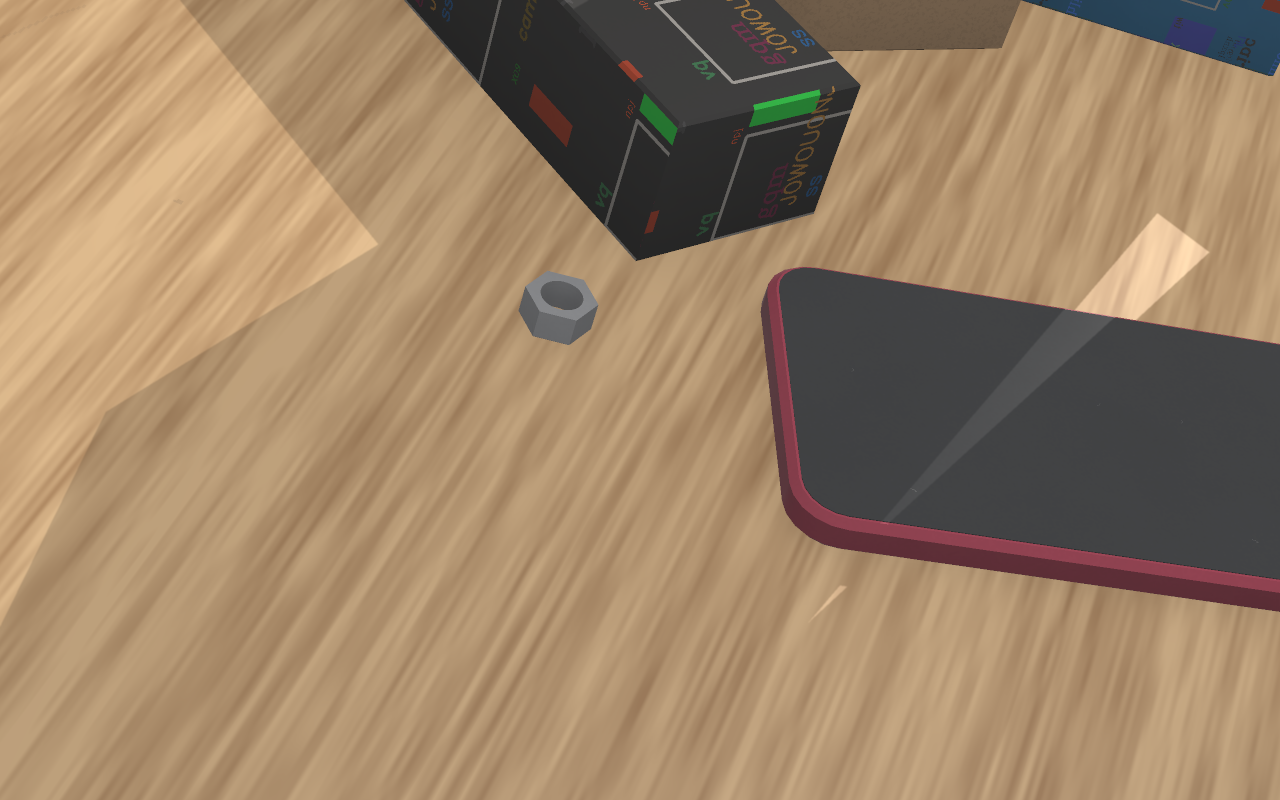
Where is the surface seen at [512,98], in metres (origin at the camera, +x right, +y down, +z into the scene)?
(-0.027, -0.064, 0.566)

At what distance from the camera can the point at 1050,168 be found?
0.61 meters

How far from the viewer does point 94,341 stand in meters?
0.49

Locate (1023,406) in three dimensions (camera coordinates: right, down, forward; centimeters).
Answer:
(7.6, 0.1, 52.8)

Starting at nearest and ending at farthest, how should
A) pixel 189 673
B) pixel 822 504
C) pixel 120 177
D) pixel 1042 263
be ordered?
pixel 189 673, pixel 822 504, pixel 120 177, pixel 1042 263

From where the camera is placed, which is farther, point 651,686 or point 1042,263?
point 1042,263

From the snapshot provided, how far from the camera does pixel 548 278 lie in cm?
52.4

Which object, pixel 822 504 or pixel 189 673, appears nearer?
pixel 189 673

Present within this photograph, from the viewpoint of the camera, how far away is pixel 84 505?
0.46m

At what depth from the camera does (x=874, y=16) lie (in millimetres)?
616

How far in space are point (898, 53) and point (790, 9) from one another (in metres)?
0.04

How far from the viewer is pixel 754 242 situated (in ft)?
1.84

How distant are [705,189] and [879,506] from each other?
0.273 ft

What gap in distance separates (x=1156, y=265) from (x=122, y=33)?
0.23 m

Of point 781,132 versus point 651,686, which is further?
point 781,132

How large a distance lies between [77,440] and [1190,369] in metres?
0.23

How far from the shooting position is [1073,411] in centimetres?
53.1

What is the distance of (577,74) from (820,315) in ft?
0.23

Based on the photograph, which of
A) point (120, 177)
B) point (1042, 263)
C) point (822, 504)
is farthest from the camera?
point (1042, 263)

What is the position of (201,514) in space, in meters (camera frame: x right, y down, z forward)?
(-0.077, 0.020, 0.464)

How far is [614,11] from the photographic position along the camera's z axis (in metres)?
0.55

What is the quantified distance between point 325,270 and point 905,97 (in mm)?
161

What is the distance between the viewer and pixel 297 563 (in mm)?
462
